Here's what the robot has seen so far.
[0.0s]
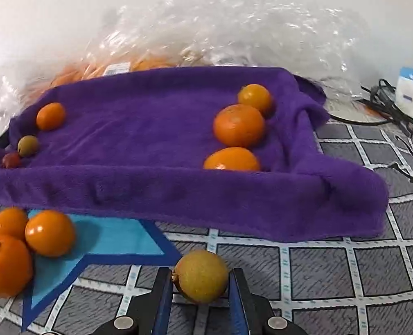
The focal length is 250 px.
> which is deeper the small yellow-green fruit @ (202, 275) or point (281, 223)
Point (281, 223) lies farther out.
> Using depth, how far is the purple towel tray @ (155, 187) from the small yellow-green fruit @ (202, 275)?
roughly 0.062 m
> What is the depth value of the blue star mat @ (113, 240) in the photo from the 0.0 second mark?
Its depth is about 0.149 m.
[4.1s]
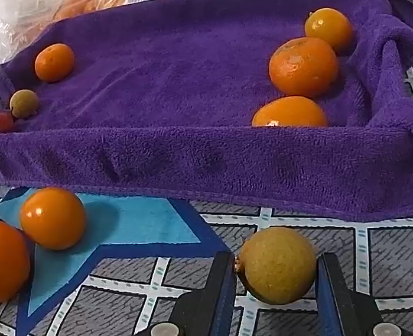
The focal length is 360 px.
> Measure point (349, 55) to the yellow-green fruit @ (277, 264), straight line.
I get 0.180 m.
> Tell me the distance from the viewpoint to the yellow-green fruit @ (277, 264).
0.107 m from the camera.
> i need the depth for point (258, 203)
Estimated at 0.164 m.
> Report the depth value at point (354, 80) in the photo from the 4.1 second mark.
Approximately 0.199 m.
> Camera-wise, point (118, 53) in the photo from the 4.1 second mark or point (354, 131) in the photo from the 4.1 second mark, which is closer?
Point (354, 131) in the photo from the 4.1 second mark is closest.
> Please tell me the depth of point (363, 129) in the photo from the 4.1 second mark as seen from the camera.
About 0.133 m from the camera.
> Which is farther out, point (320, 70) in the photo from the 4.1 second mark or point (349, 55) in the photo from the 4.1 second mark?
Point (349, 55) in the photo from the 4.1 second mark.
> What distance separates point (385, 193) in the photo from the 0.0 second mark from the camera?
0.132 m or so.
